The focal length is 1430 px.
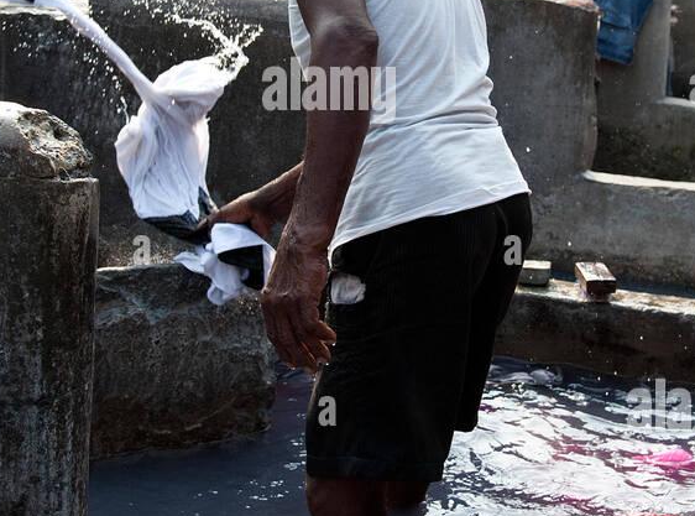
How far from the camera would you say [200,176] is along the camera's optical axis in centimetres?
415

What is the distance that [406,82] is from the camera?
8.89ft

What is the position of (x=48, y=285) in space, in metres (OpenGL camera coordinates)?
(-0.49, -0.04, -2.35)

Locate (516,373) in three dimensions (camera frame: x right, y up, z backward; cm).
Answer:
(61, -41, -526)

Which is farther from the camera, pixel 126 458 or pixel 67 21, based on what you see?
pixel 67 21

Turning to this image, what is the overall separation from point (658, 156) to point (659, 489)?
3.62m

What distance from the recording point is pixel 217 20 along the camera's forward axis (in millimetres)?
5464

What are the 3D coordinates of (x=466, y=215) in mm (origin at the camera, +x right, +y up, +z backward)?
(223, 79, -2689)

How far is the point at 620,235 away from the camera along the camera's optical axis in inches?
252

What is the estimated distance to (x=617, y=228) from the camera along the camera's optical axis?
639cm

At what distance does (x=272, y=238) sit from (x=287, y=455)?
1.61 metres

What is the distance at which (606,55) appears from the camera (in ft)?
24.4

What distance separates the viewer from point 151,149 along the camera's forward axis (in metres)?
4.08

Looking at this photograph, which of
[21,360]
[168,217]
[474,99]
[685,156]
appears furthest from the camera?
[685,156]

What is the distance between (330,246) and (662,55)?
17.6ft

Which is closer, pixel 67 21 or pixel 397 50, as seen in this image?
pixel 397 50

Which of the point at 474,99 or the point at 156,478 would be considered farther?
the point at 156,478

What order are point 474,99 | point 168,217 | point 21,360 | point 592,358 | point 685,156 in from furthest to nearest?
point 685,156, point 592,358, point 168,217, point 474,99, point 21,360

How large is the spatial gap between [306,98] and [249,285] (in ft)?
3.72

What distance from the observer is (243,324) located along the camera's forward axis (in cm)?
446

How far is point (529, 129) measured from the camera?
6400 mm

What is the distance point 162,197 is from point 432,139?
4.90ft

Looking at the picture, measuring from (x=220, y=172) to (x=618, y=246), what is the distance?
190 centimetres
